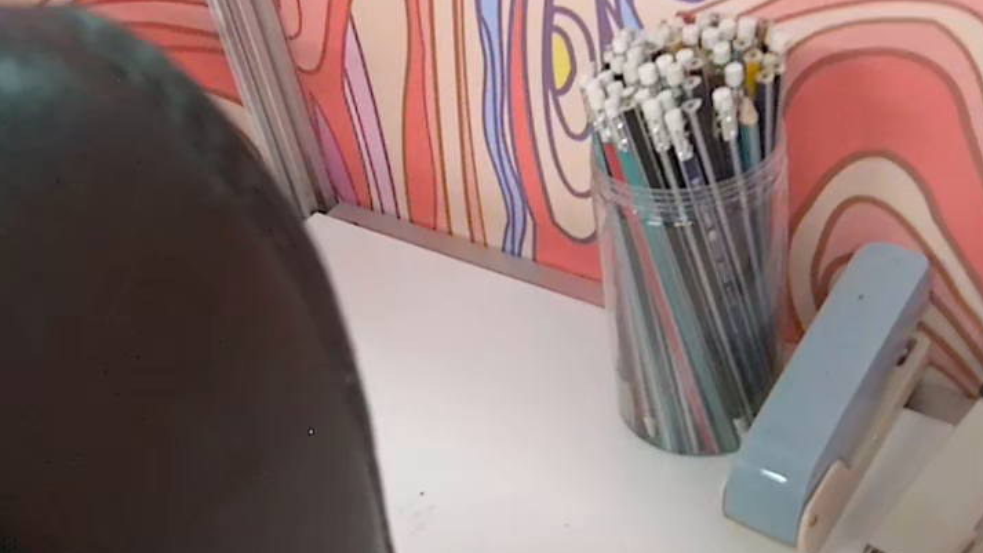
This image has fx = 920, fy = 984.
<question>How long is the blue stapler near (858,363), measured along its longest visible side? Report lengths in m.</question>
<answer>0.152 m.</answer>
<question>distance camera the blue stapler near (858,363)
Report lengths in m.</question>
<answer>0.425 m.</answer>
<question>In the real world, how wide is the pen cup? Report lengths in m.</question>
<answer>0.080 m.</answer>
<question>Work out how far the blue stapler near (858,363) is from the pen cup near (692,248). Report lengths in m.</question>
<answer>0.096 m.</answer>
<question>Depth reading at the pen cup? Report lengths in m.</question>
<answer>0.409 m.</answer>
